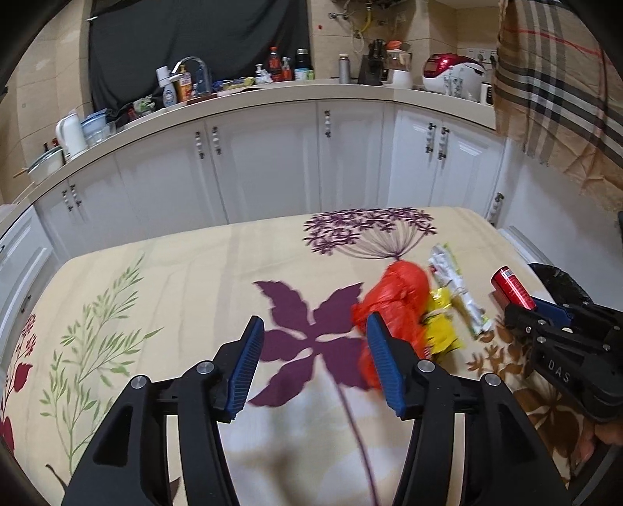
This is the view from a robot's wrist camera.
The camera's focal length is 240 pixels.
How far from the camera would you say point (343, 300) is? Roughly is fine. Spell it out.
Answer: twenty centimetres
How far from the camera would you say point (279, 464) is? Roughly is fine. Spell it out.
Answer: ten centimetres
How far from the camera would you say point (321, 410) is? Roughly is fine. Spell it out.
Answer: thirteen centimetres
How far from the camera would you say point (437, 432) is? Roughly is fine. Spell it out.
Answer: five centimetres
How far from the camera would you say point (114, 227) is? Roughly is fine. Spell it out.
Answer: eighty-three centimetres
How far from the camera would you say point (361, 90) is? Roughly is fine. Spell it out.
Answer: seventy-five centimetres
